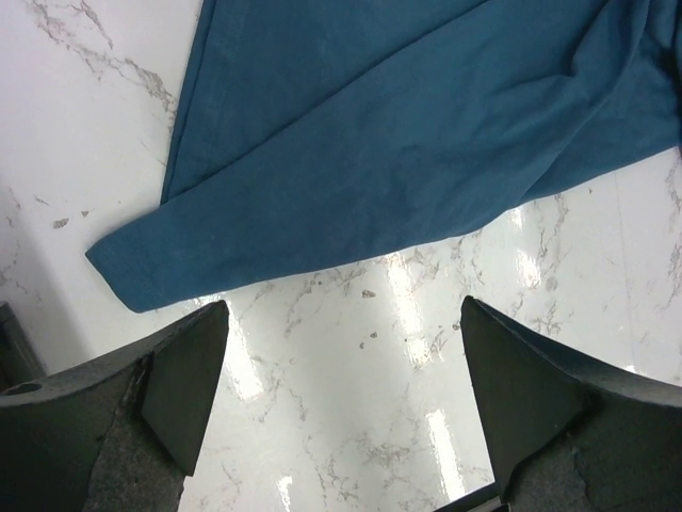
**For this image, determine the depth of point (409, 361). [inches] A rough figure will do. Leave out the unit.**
13

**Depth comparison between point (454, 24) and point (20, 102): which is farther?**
point (454, 24)

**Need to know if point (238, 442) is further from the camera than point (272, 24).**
yes

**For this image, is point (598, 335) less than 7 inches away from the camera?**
no

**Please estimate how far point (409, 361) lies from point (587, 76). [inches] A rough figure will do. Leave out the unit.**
10

